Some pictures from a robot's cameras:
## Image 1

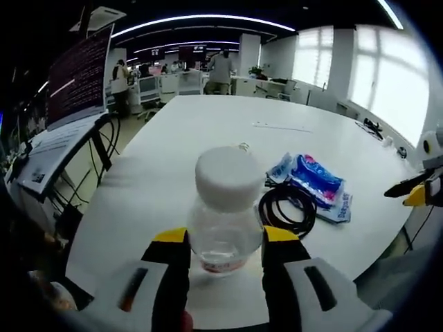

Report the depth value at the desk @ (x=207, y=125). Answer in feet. Approx. 1.8 ft.
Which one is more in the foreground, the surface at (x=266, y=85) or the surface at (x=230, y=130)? The surface at (x=230, y=130).
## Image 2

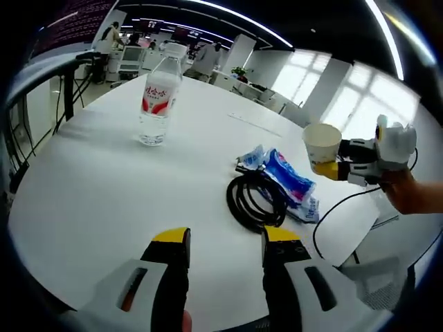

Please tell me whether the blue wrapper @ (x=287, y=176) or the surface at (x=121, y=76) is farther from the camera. The surface at (x=121, y=76).
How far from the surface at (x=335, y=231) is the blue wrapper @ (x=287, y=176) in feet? Approx. 0.7 ft.
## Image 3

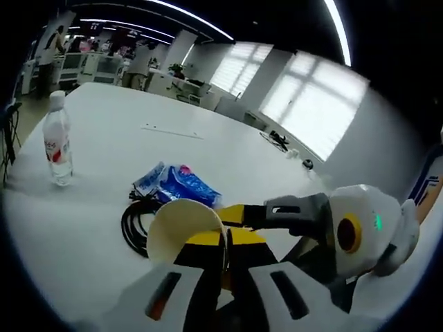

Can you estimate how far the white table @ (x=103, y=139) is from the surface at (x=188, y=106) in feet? Approx. 2.7 ft.
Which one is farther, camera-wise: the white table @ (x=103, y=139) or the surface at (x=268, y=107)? The surface at (x=268, y=107).
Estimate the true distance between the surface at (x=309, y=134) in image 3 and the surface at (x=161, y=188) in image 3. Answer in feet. Approx. 8.4 ft.
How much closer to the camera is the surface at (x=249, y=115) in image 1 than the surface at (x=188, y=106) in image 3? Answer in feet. 1.2 ft.
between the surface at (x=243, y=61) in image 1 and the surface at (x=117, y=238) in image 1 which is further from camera The surface at (x=243, y=61) in image 1.
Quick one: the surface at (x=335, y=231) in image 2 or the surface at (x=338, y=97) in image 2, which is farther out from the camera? The surface at (x=338, y=97) in image 2.
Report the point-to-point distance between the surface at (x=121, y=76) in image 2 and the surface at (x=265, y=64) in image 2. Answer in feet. Approx. 16.8 ft.
